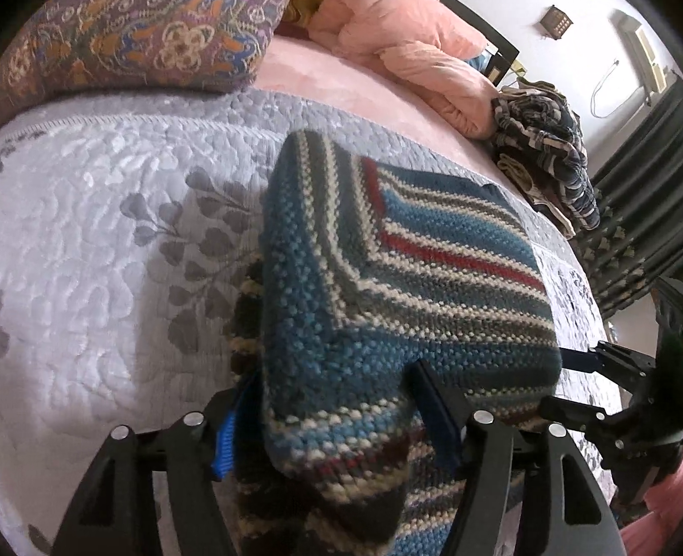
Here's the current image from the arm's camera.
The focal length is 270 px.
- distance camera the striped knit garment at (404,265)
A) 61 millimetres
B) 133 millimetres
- B
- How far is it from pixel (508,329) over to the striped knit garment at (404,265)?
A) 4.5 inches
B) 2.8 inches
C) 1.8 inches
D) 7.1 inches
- B
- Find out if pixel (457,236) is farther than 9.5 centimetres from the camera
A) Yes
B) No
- A
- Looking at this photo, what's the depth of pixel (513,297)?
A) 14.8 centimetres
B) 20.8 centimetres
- A
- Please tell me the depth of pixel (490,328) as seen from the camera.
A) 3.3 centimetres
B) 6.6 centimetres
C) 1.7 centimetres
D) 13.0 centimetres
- D
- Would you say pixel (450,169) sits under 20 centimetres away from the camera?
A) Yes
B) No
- B
